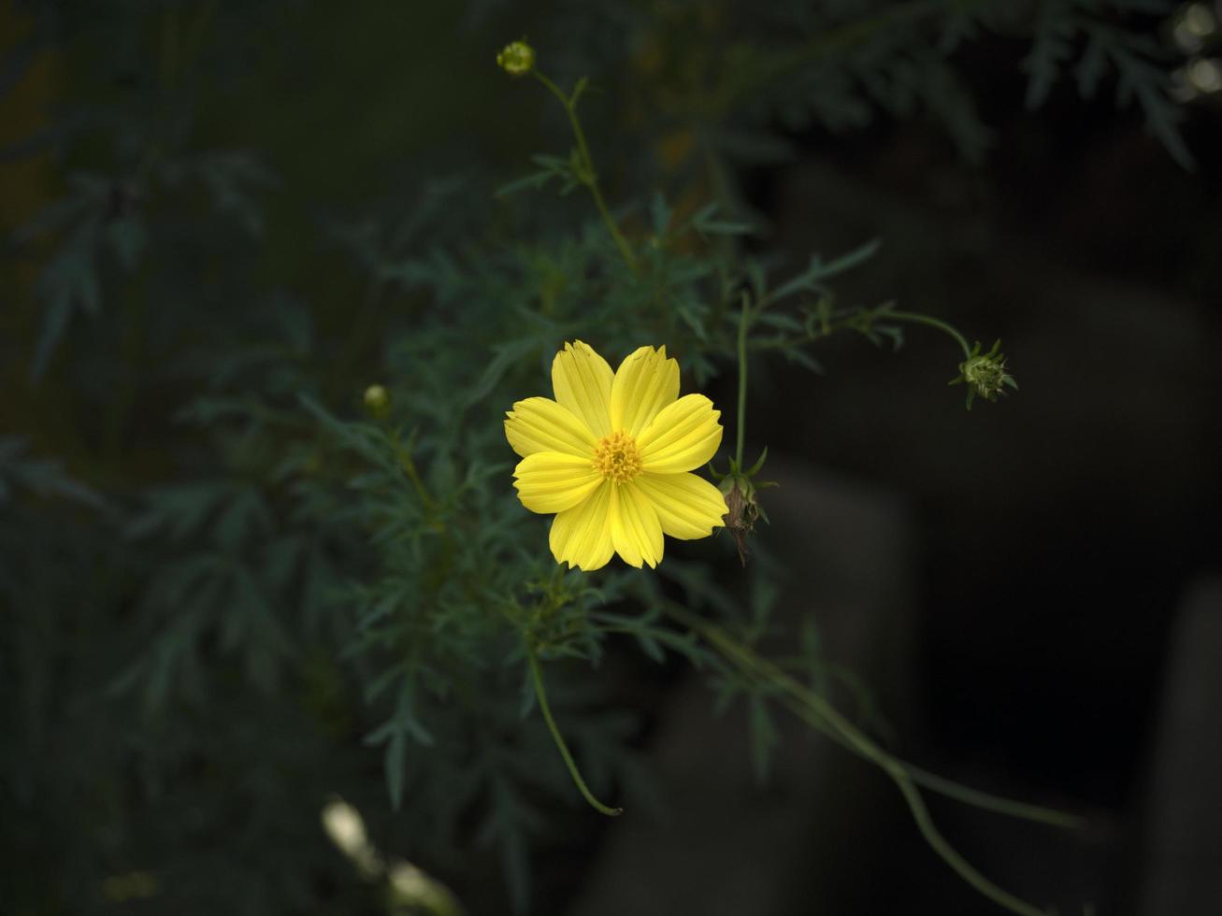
3 centimeters of clearance, enough for the yellow petal at (584, 386)?
A) No
B) Yes
=> B
Tell me how far it is between the green stem at (590, 172) and the yellow petal at (584, 386).
A) 6.5 centimeters
B) 3.8 centimeters
=> A
How long is the yellow petal at (584, 386) in actual size?
A) 4.5 centimeters
B) 8.7 centimeters
C) 2.4 centimeters
=> C
